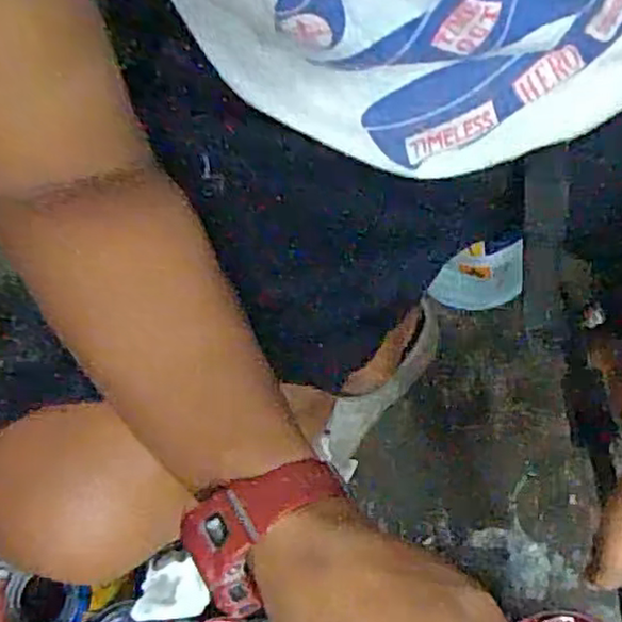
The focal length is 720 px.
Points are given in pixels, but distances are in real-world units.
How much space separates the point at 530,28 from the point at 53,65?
0.723ft

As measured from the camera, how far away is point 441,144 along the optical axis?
40.9 centimetres

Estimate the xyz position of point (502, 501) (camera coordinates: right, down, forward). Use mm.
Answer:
(213, 211, 763)

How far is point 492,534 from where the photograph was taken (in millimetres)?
749

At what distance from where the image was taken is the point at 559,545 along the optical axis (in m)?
0.724

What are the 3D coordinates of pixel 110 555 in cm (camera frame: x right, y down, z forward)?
(-11.0, 13.7, 40.4)

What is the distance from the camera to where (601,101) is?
1.318 feet

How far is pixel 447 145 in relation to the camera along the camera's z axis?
0.409 metres

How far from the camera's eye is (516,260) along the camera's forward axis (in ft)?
2.407

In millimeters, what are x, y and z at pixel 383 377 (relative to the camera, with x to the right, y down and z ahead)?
(83, 76, 795)

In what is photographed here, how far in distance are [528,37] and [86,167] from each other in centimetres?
21.9

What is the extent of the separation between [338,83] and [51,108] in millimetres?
144

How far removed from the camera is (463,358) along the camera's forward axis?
811mm

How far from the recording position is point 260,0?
1.082 ft

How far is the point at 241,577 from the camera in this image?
0.989 ft

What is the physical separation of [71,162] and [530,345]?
0.561 metres
